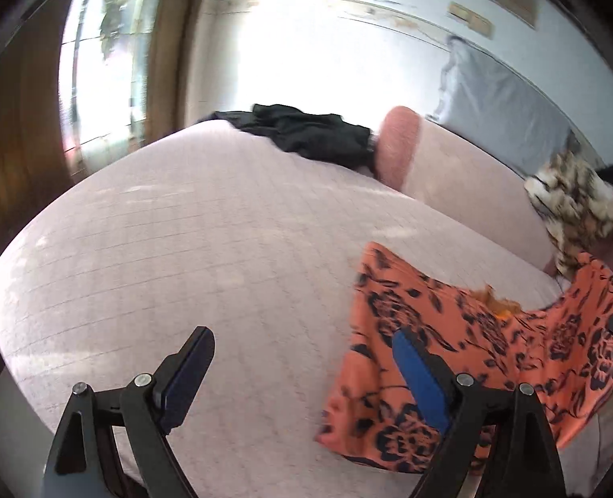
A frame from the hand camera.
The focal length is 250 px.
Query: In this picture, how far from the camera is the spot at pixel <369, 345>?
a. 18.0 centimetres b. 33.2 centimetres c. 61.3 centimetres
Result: a.
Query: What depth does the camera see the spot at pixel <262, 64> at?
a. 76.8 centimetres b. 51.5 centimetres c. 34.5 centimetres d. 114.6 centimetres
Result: a.
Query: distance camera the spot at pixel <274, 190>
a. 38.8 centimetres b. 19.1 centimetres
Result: a.
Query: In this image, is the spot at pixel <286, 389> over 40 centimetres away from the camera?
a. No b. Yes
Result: a.
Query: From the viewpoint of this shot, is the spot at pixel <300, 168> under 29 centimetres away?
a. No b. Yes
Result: a.
